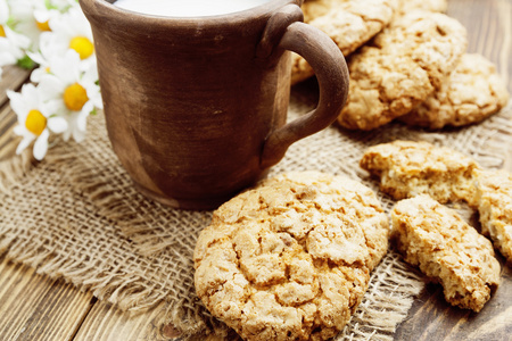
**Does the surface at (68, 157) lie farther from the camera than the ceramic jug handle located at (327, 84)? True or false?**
true

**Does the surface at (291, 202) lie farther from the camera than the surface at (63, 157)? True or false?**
false

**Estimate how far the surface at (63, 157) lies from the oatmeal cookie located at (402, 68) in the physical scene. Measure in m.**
0.176 m

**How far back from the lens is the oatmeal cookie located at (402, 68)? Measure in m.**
0.405 m

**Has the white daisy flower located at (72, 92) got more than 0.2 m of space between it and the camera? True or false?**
true

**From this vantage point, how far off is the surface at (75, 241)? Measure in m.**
0.370 m

